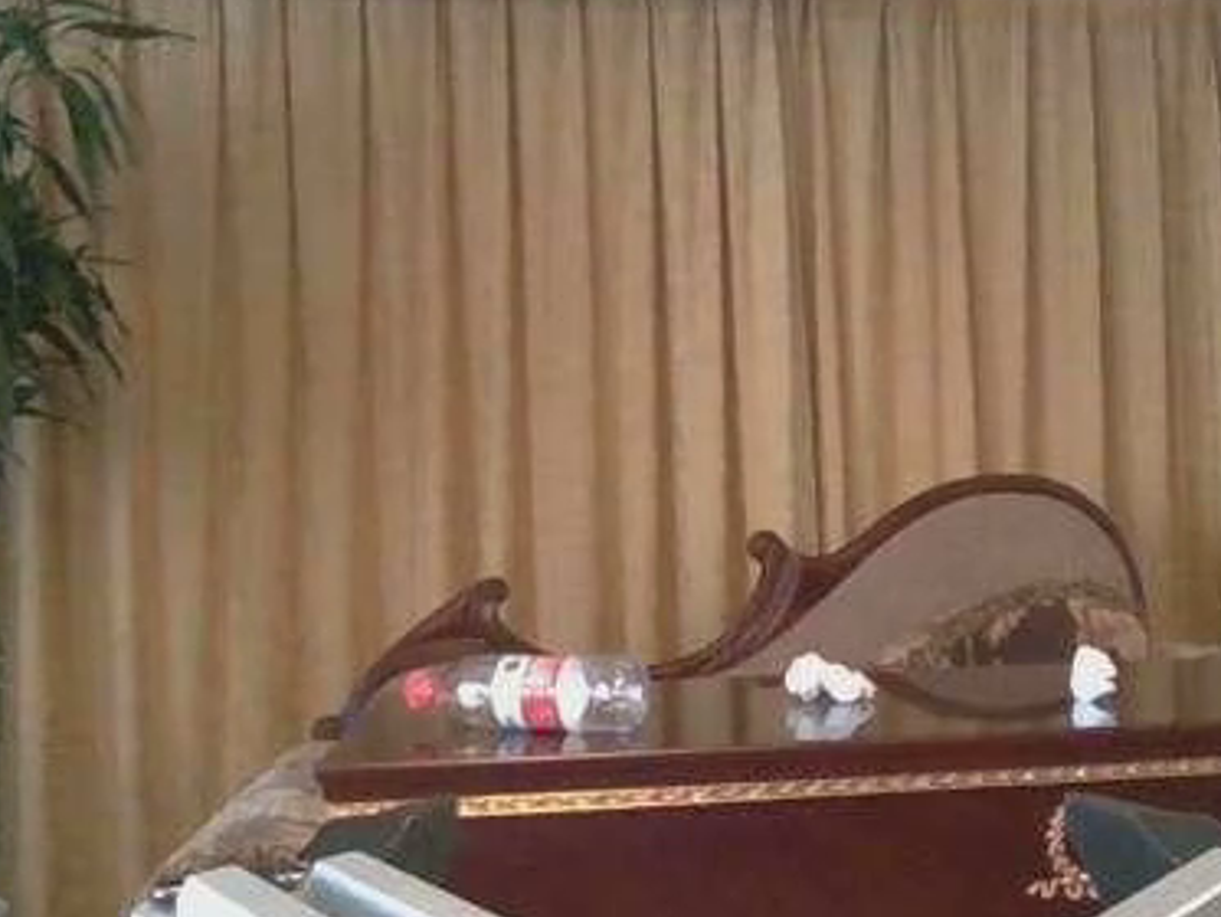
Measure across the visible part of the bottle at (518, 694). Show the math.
Actual size: about 21.1 cm
Edges: (404, 694), (649, 694)
Size in the image = 649 - 404 = 245 px
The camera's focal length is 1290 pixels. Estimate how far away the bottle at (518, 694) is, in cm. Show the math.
Distance = focal length * actual size / size in the image = 1290 * 21.1 / 245 = 111.1 cm
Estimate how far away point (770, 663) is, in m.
2.52
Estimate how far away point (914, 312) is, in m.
3.28
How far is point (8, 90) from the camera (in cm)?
263.6
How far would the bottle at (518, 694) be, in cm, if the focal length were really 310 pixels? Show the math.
Distance = focal length * actual size / size in the image = 310 * 21.1 / 245 = 26.7 cm
